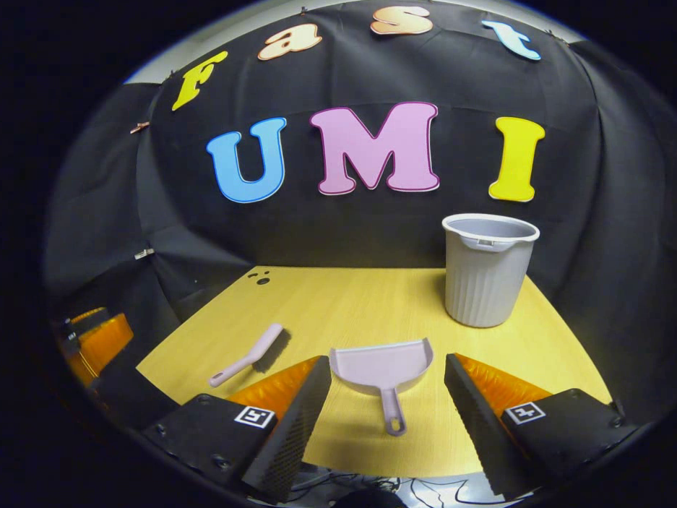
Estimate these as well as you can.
So how far is the surface at (449, 145) from the surface at (426, 212)? Roughly is fine.
Answer: About 8 inches.
So how far is the surface at (330, 156) from the surface at (385, 123)? Roughly is fine.
Answer: About 6 inches.
So how far is the surface at (452, 194) from the surface at (303, 159)? Roughly is fine.
Answer: About 15 inches.
How far is the surface at (449, 145) from where the picture was taken? Roughly is fine.
Answer: About 17 inches.
From the camera's point of view, is the surface at (385, 123) more than 30 inches away? Return a boolean.
Answer: False
Give me the range from the camera to the surface at (426, 212). Roughly is fine.
Answer: About 21 inches.
